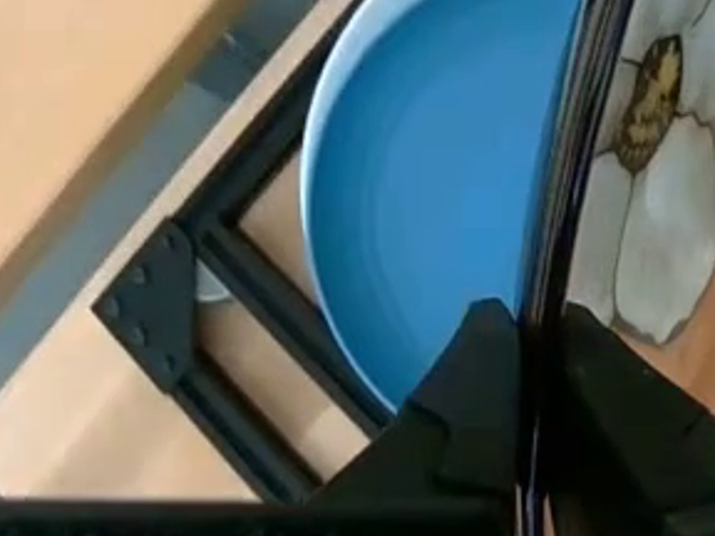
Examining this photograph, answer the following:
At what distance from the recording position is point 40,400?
44.3cm

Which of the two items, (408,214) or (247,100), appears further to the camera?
(247,100)

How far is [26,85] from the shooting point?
46.8 centimetres

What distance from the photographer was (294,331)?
375 mm

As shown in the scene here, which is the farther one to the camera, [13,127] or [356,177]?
[13,127]

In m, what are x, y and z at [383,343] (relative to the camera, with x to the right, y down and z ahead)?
(0.011, 0.029, 0.316)

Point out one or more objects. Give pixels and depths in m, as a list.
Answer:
- blue plate [423,152]: 0.326 m

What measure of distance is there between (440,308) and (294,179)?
0.107 meters

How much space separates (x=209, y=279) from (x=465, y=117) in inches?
5.86

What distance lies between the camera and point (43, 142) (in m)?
0.460

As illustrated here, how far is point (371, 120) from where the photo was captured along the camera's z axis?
0.325 m

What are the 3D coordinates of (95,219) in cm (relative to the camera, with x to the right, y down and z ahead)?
(-14.4, -2.8, 45.7)

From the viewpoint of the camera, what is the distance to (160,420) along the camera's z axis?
415 millimetres

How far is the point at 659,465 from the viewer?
0.207 ft

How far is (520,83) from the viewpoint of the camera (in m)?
0.314

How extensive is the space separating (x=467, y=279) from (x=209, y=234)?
0.446ft

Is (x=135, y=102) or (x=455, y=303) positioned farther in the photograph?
(x=135, y=102)

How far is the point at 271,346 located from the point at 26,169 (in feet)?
0.605
